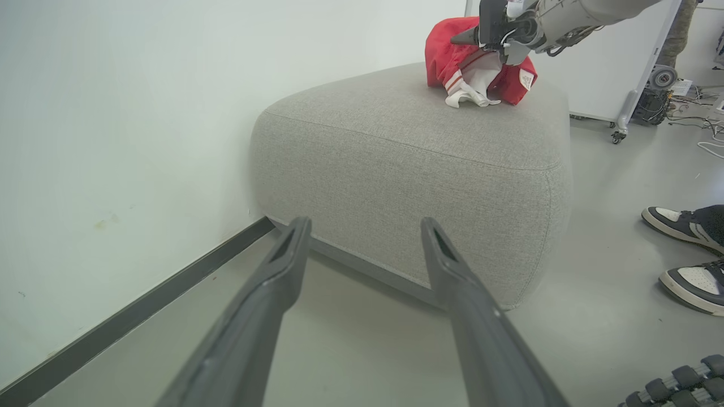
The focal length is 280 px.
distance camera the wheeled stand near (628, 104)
1.39 meters
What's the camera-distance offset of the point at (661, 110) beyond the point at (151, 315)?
1.12 meters
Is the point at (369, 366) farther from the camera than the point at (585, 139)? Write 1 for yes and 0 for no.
0
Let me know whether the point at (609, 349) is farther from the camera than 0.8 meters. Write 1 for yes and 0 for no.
0
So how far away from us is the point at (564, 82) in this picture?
1.49 meters
